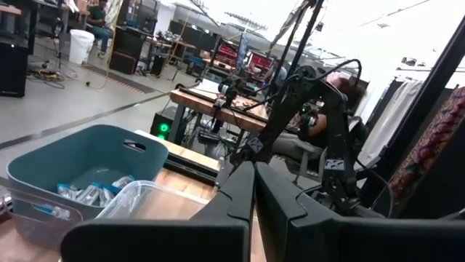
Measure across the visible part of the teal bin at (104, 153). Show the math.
Physical size ≈ 27.6 cm
Edges: (14, 218), (134, 133)
Apparent size = √((134 - 14)² + (218 - 133)²) = 147 px
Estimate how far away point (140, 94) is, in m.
4.262
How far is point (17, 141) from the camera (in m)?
1.952
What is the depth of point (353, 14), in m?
4.482
